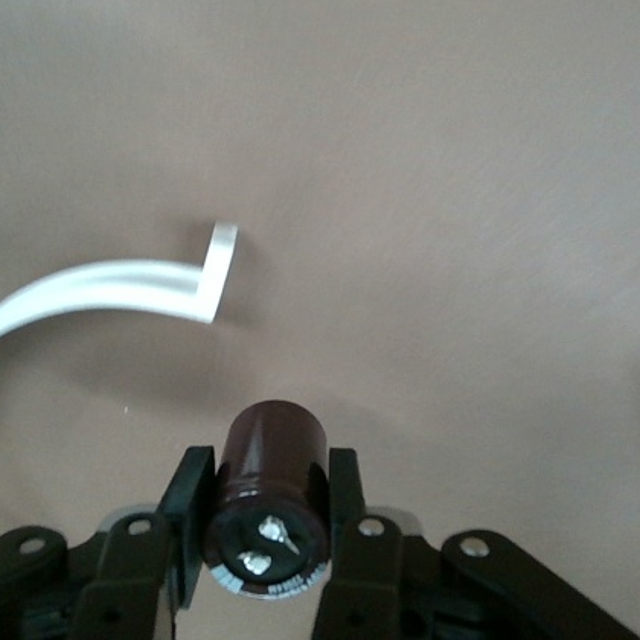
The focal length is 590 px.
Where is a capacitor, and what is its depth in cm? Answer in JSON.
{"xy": [265, 537], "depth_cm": 13.4}
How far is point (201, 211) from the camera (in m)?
0.195
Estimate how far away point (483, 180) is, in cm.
19.8
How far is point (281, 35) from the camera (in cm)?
18.5
